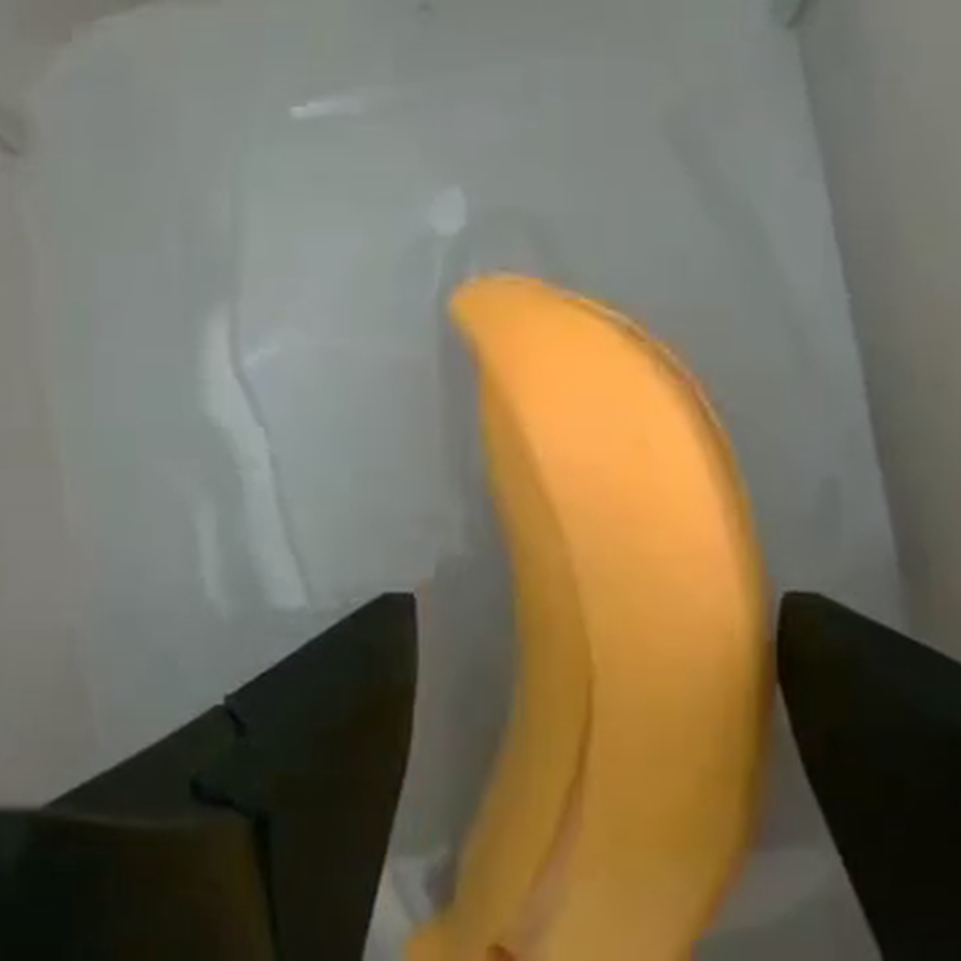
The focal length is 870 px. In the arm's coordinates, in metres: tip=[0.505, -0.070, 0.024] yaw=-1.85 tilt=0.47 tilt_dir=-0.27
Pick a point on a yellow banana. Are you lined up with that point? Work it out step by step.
Yellow banana: pixel (615, 537)
Going straight down, the gripper lands at: (607, 640)
Gap right in the picture ~ 0.001 m
Gap up in the picture ~ 0.013 m
Picture right, in the arm's axes = (cos(yaw), sin(yaw)) = (cos(-1.85), sin(-1.85)) = (-0.276, -0.961)
Picture up, in the arm's axes = (-sin(yaw), cos(yaw)) = (0.961, -0.276)
Move = gap right * picture right + gap up * picture up = 0.001 * (-0.276, -0.961) + 0.013 * (0.961, -0.276) = (0.012, -0.005) m
New position = tip + move = (0.505, -0.070) + (0.012, -0.005) = (0.517, -0.075) m
Length of the move = sqrt(0.012**2 + (-0.005)**2) = 0.013 m
Lined up (within 0.02 m)? 0.013 < 0.02, so yes
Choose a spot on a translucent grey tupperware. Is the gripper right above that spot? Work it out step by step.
Translucent grey tupperware: pixel (204, 321)
Going straight down, the gripper lands at: (607, 640)
Gap right in the picture ~ -0.057 m
Gap up in the picture ~ 0.045 m
Picture right, in the arm's axes = (cos(yaw), sin(yaw)) = (cos(-1.85), sin(-1.85)) = (-0.276, -0.961)
Picture up, in the arm's axes = (-sin(yaw), cos(yaw)) = (0.961, -0.276)
Move = gap right * picture right + gap up * picture up = -0.057 * (-0.276, -0.961) + 0.045 * (0.961, -0.276) = (0.059, 0.042) m
New position = tip + move = (0.505, -0.070) + (0.059, 0.042) = (0.564, -0.028) m
Length of the move = sqrt(0.059**2 + 0.042**2) = 0.072 m
Lined up (within 0.02 m)? 0.072 >= 0.02, so no
